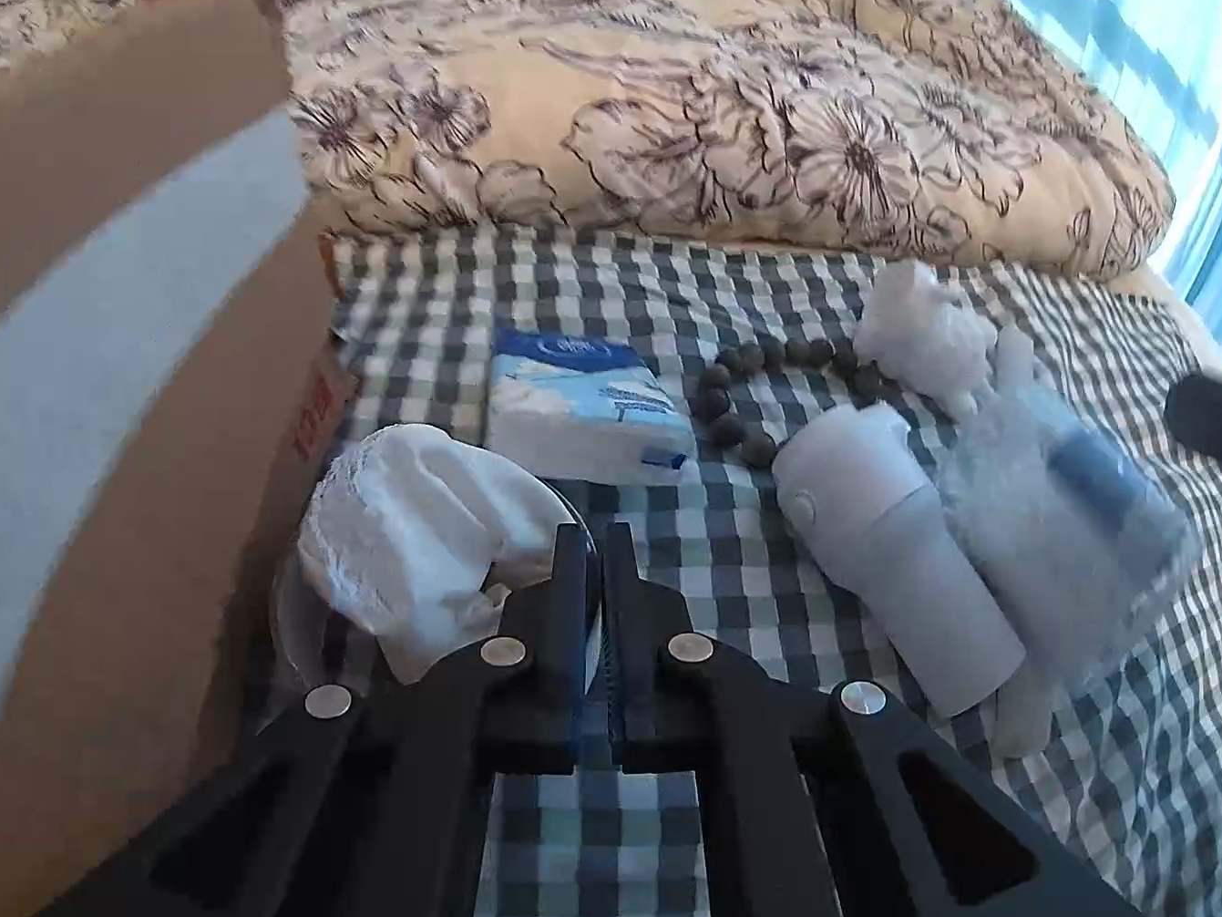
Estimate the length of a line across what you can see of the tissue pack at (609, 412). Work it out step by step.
True size ≈ 5.3 cm
Edge pixels: (490, 399), (689, 421)
Size in pixels = sqrt((689 - 490)^2 + (421 - 399)^2) = 200 px
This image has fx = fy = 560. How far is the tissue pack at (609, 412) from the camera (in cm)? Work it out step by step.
Distance from the camera = focal length * true size / size in pixels = 560 * 5.3 / 200 = 14.8 cm
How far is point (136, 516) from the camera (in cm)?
7.1
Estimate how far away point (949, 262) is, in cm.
28.0
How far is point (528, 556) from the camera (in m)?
0.117
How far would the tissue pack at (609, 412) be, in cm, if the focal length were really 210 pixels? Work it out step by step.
Distance from the camera = focal length * true size / size in pixels = 210 * 5.3 / 200 = 5.6 cm
